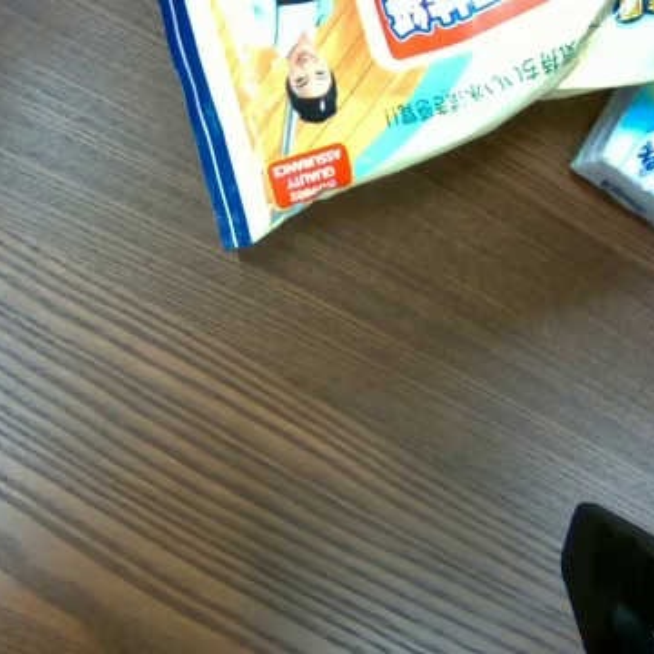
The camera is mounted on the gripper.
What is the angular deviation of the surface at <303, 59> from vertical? 87°
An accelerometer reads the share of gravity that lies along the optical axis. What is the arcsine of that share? 79°
